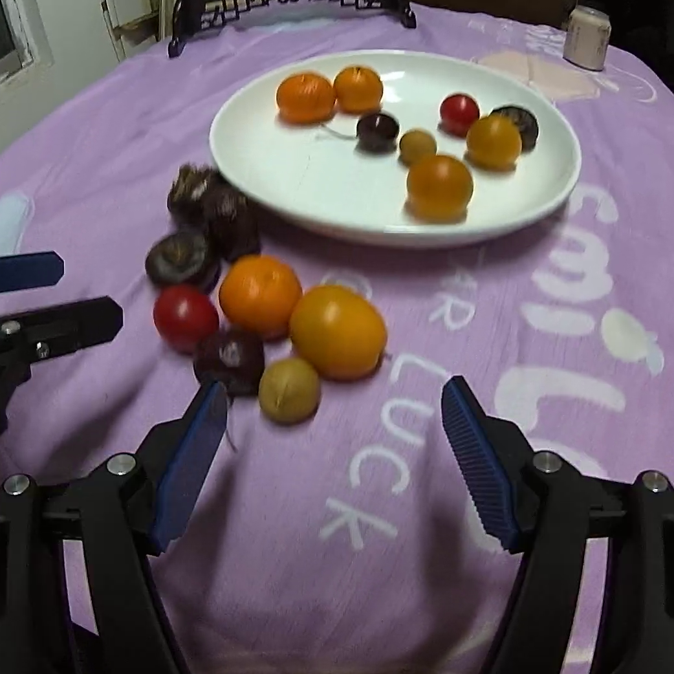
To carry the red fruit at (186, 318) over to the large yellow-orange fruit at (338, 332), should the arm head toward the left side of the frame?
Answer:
No
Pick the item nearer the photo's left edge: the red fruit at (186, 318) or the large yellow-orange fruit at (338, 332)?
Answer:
The red fruit
